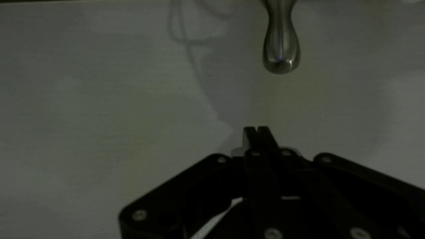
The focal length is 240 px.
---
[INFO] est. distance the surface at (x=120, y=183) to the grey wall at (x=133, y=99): 11.8 centimetres
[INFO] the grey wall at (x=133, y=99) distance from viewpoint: 33.1 centimetres
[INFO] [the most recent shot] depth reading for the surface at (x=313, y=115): 30.7 centimetres
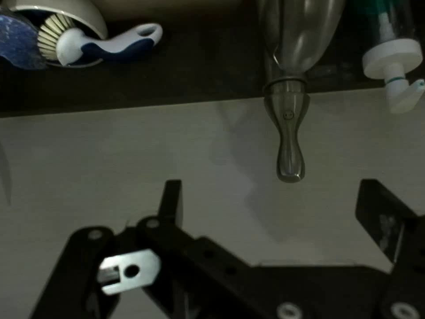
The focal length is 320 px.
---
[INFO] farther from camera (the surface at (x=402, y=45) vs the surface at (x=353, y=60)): The surface at (x=353, y=60)
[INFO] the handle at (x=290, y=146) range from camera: 31.7 centimetres
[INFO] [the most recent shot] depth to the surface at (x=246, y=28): 46.4 centimetres
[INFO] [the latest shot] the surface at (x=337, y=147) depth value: 44.2 centimetres
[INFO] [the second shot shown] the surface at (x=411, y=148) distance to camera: 42.8 centimetres
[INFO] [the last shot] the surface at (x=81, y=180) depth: 48.5 centimetres
